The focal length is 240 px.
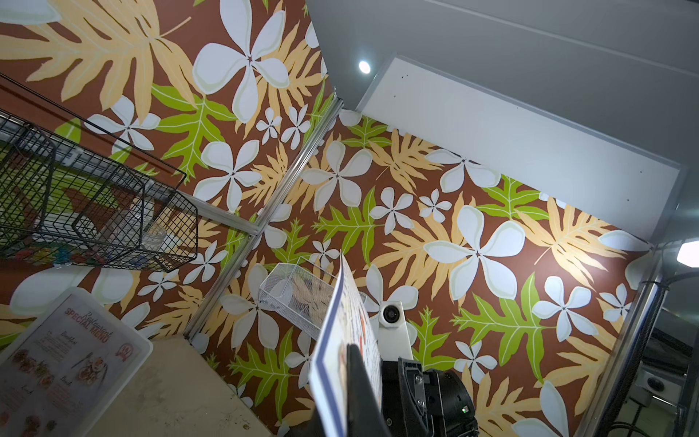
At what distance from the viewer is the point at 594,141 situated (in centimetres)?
53.4

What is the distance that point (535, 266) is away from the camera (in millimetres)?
675

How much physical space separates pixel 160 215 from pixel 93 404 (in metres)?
0.315

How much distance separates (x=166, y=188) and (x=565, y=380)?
3.345 feet

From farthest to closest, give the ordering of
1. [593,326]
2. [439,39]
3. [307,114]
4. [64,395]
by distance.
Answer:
[307,114] > [593,326] > [439,39] > [64,395]

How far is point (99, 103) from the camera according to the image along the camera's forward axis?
0.392 meters

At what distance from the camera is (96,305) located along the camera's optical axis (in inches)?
15.33

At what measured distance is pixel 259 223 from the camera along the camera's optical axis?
2.893 ft

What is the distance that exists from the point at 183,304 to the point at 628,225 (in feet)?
4.224

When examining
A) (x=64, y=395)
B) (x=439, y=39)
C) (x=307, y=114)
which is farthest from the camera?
(x=307, y=114)

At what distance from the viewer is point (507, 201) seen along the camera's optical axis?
732mm

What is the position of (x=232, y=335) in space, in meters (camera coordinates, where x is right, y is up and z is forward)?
(-0.392, -0.380, 0.828)

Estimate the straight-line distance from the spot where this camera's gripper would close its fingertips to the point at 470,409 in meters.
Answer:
0.333

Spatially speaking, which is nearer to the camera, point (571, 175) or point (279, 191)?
point (571, 175)

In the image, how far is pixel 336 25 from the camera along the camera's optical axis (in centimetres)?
65.4

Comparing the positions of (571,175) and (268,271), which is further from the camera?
(268,271)

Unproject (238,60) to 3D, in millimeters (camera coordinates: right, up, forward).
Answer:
(-247, 327, 549)

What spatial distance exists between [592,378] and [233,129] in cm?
105.7

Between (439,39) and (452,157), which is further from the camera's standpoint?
(452,157)

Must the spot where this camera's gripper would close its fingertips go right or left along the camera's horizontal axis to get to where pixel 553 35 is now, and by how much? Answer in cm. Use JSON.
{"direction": "right", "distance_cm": 36.3}

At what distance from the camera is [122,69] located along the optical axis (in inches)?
15.56

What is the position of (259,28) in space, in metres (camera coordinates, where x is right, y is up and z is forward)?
(-0.201, 0.398, 0.555)

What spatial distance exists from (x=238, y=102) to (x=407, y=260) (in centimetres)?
61.4

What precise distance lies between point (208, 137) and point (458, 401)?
0.671 metres

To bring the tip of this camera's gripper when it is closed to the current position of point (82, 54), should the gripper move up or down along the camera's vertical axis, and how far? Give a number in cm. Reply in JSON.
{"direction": "up", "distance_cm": 26.9}

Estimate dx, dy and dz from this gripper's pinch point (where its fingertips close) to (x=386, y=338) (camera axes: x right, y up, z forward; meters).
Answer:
(0.050, -0.100, 0.227)

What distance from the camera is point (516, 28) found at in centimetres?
45.1
